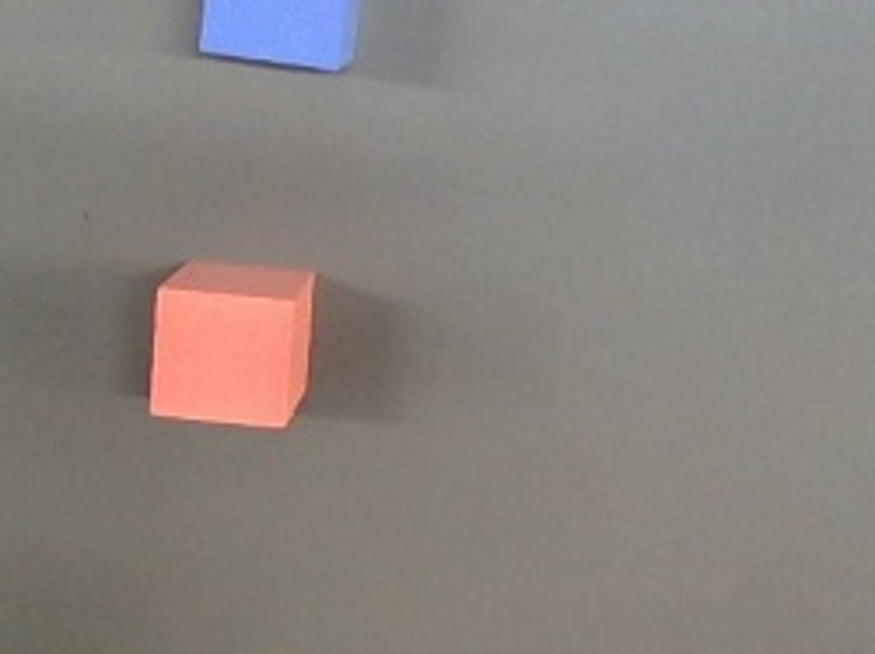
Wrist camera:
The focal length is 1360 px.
Prompt: Which of the image's two halves, right or left, should you print if you want the orange block seen at column 229, row 323 out of the print?
Response: right

Prompt: Looking at this photo's reflection in a mirror, which side of the picture is the orange block seen at column 229, row 323 on, right or left?
Response: right

